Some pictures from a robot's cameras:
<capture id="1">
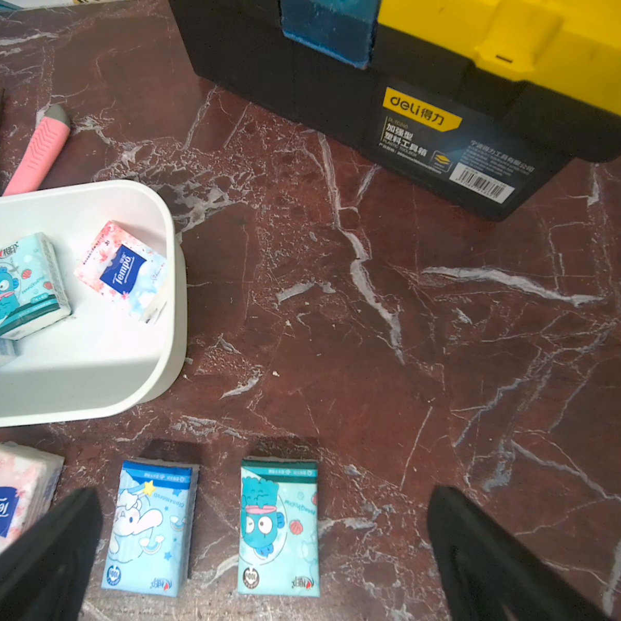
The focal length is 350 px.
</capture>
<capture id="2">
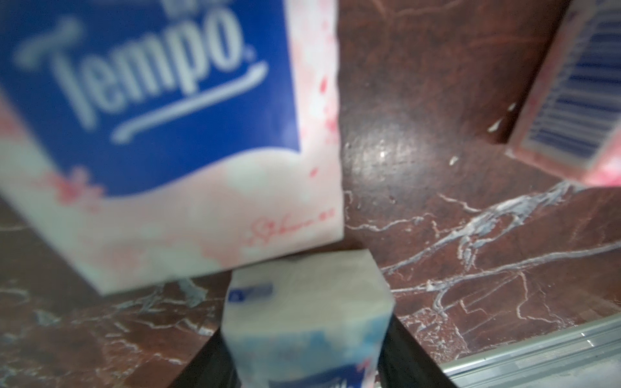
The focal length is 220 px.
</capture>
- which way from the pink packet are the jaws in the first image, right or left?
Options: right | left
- right
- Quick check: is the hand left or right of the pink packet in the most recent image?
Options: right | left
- left
